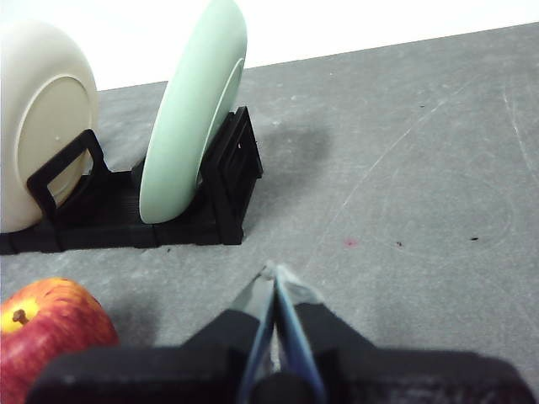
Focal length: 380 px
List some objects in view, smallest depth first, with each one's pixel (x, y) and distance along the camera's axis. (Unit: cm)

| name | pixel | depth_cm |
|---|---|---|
| red apple | [46, 319] | 20.6 |
| light green plate | [195, 103] | 24.7 |
| cream plate | [49, 93] | 32.7 |
| black dish rack | [102, 211] | 40.7 |

